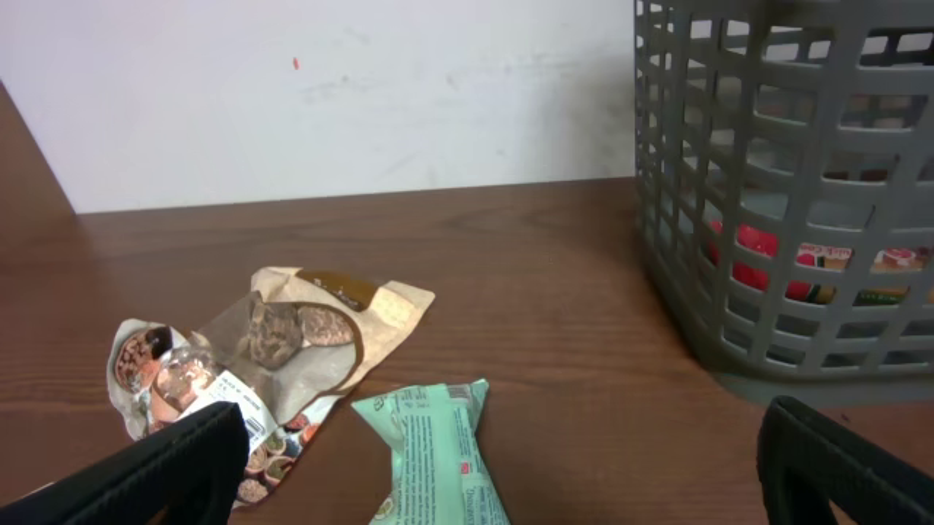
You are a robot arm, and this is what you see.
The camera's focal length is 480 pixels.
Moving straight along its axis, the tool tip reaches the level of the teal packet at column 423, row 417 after 11.7cm.
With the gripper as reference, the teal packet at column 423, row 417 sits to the left.
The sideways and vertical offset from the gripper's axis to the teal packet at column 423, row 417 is 2.4cm left and 11.1cm down.
